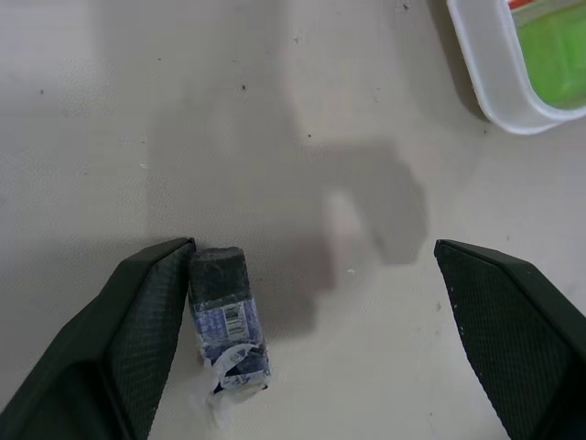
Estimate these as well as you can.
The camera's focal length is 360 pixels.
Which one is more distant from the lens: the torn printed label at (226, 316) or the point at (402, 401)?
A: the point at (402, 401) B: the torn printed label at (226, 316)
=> A
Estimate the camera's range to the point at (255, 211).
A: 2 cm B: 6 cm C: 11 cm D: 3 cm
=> C
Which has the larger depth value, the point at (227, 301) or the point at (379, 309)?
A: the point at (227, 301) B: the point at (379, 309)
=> B
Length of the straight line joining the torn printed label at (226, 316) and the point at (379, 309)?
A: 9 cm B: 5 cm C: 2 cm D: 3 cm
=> B
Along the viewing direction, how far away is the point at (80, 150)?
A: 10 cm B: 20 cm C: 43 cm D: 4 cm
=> A
